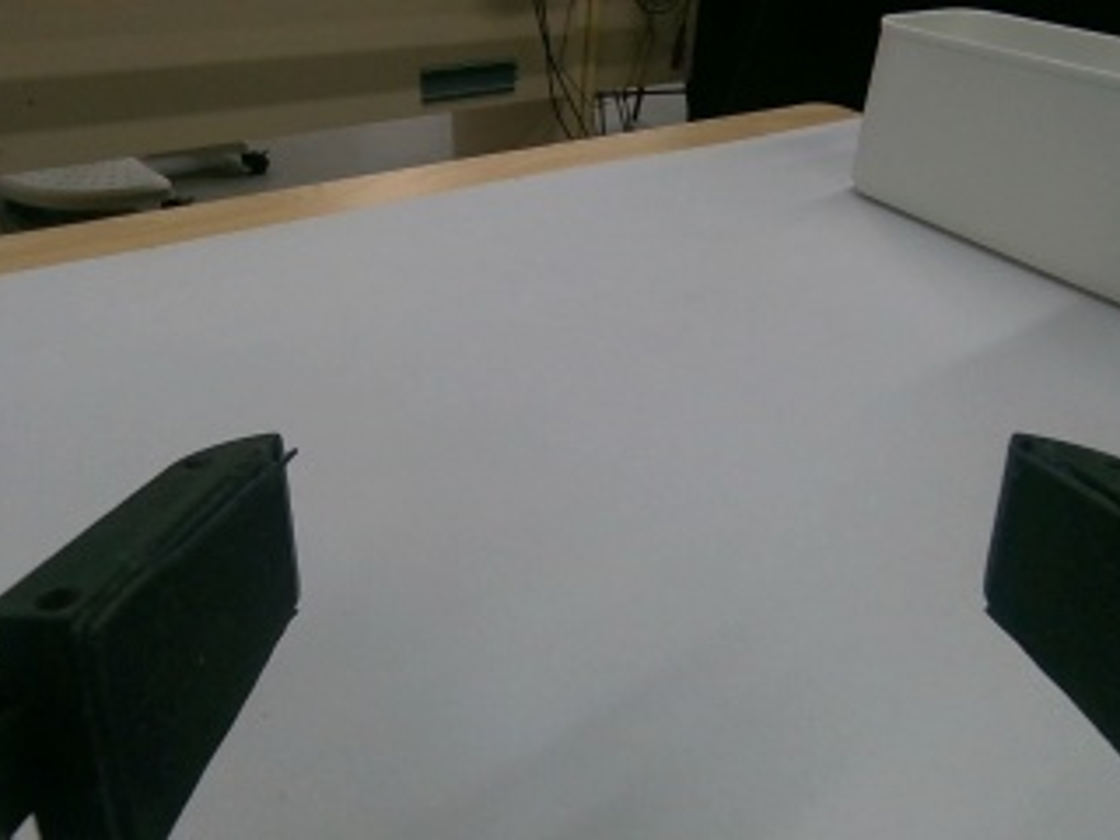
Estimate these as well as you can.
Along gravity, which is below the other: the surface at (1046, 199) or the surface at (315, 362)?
The surface at (315, 362)
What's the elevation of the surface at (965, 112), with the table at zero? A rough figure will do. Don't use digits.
Six centimetres
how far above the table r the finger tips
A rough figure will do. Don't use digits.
Nine centimetres
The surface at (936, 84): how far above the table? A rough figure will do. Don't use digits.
Seven centimetres
